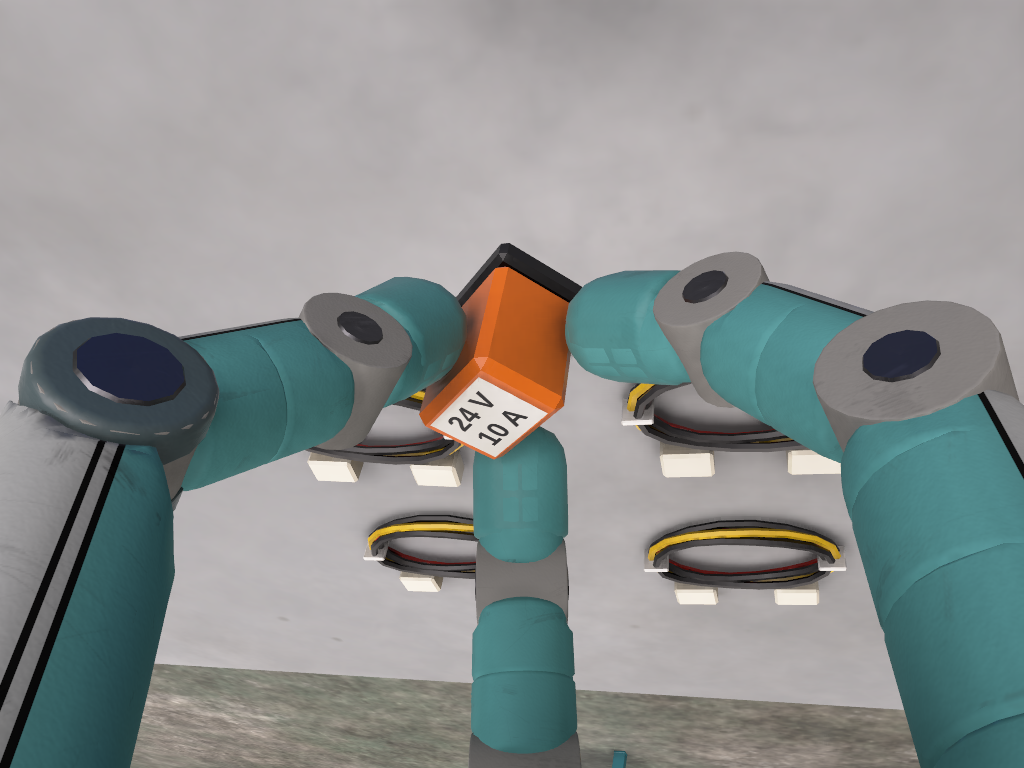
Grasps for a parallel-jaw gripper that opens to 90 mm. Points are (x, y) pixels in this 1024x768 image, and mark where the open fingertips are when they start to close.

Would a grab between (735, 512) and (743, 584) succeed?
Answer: Yes

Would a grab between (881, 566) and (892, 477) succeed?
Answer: No

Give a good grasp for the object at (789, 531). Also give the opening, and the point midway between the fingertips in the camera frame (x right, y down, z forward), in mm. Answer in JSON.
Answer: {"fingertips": [[727, 517], [733, 591]], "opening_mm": 87, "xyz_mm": [124, 98, 437]}

